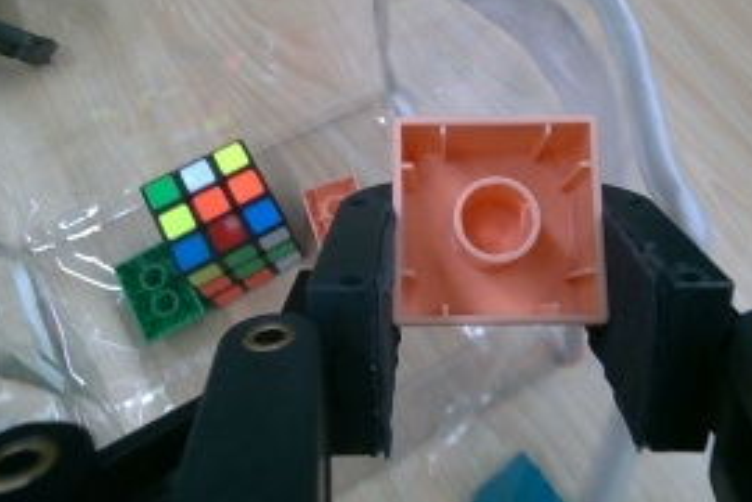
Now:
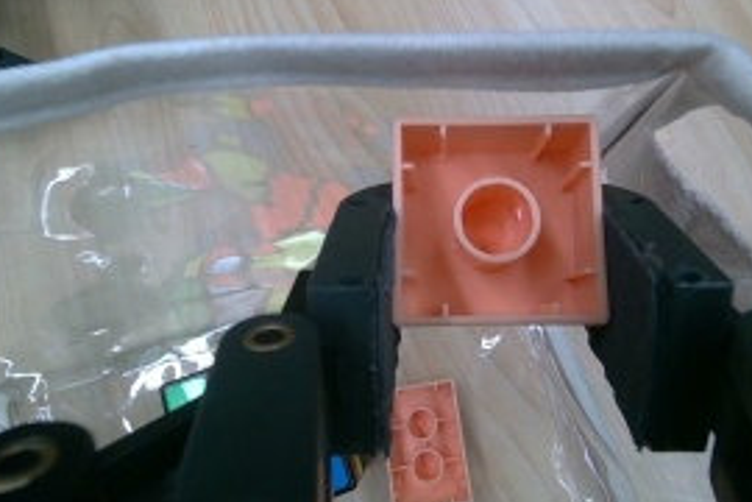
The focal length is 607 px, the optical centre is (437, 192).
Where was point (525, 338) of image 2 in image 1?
hidden
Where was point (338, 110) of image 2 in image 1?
[248, 36]
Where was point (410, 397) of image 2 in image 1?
[328, 194]
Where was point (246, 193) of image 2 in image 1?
[188, 100]
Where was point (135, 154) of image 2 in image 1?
[98, 90]
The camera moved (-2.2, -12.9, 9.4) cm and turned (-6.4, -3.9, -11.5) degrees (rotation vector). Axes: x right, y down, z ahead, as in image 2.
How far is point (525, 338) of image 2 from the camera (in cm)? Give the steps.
Match in image 1: hidden, so can't triangulate
Estimated depth ≈ 27.4 cm
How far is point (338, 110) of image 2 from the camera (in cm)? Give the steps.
Match in image 1: (248, 36)
Lens distortion: small
Without the rotation = (248, 36) rotated by (6.4, 3.9, 11.5) degrees = (328, -67)
Parallax in y = -67 − 110 = -177 px
Pixels from centre = -67 − 192 = -259 px
Depth = (focal length × move down − pixels from centre × move ahead) ÷ parallax = (607 × (-12.9) − (-259) × 9.4) ÷ (-177) = (-7830.3 − (-2434.6)) ÷ (-177) = -5395.7 ÷ (-177) = 30.5 cm
